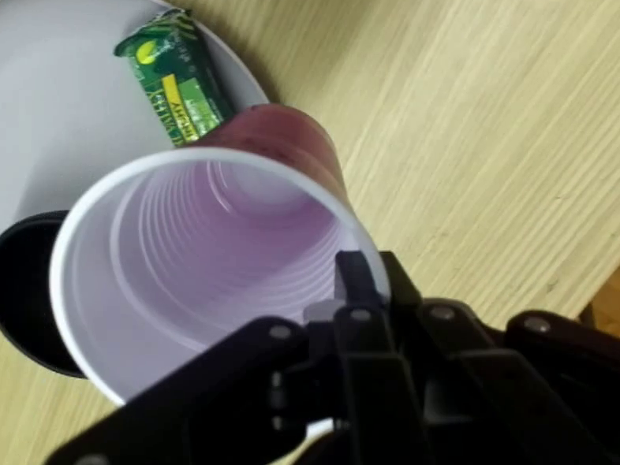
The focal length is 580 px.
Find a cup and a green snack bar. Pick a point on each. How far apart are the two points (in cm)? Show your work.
Cup: at (15, 269), depth ≈ 38.0 cm
Green snack bar: at (166, 52), depth ≈ 32.6 cm
Difference in the image plane ≈ 16.7 cm
Depth difference = 38.0 - 32.6 = 5.4 cm
Total distance = √(difference in the image plane² + depth difference²) = √(16.7² + 5.4²) = 17.6 cm
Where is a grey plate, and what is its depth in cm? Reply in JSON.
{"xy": [35, 117], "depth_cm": 38.6}
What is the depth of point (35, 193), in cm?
41.0
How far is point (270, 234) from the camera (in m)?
0.249
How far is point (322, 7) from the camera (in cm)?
33.7
